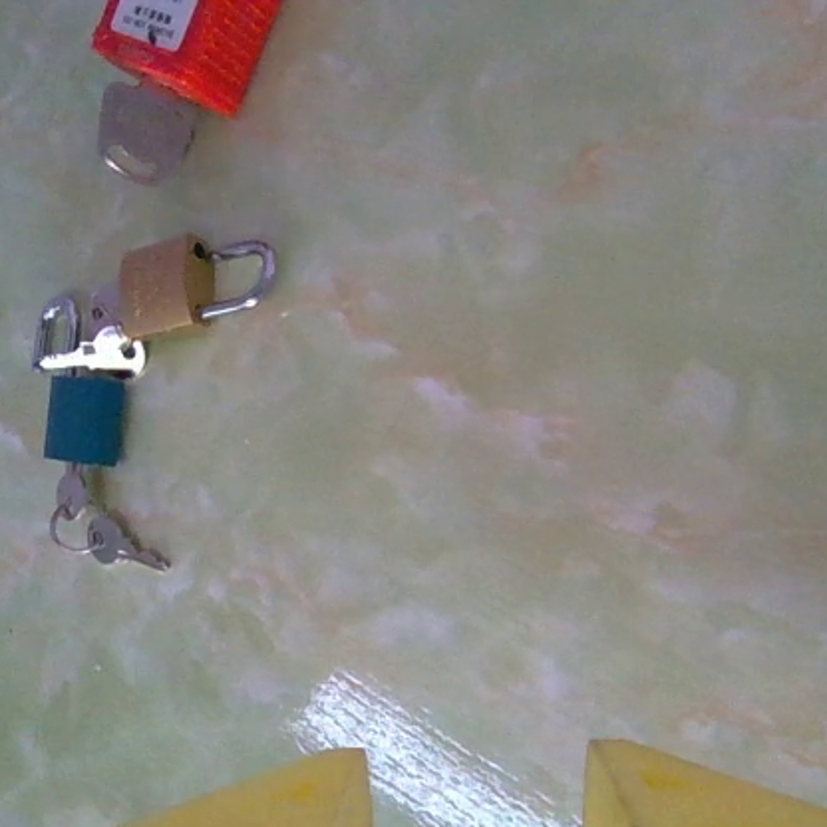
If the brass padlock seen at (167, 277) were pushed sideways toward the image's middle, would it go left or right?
right
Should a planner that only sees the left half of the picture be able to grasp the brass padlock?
yes
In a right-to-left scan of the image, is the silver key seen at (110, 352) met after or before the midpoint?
after
